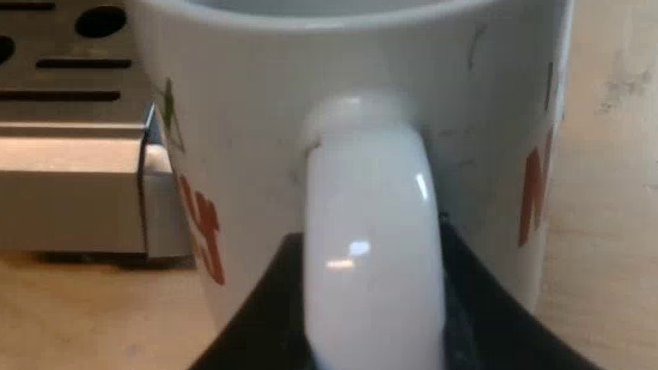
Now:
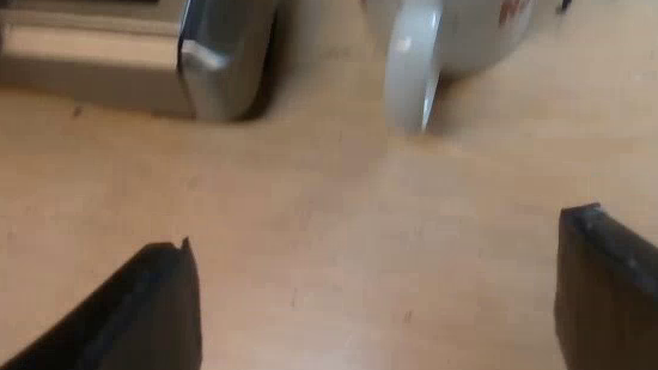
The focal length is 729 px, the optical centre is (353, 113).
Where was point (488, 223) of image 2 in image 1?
hidden
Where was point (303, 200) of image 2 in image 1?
hidden
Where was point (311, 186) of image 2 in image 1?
hidden
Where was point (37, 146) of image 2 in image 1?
out of view
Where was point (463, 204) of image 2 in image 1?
hidden
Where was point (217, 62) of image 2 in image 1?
hidden
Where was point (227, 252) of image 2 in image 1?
out of view
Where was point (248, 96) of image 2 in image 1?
hidden
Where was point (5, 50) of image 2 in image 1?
out of view
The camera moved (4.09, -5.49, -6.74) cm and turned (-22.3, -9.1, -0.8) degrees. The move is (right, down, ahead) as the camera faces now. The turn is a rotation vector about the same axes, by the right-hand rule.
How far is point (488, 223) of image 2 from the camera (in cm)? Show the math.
Match in image 1: hidden, so can't triangulate
Depth ≈ 31.6 cm
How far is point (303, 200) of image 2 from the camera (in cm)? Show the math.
Match in image 1: hidden, so can't triangulate
Depth ≈ 32.8 cm
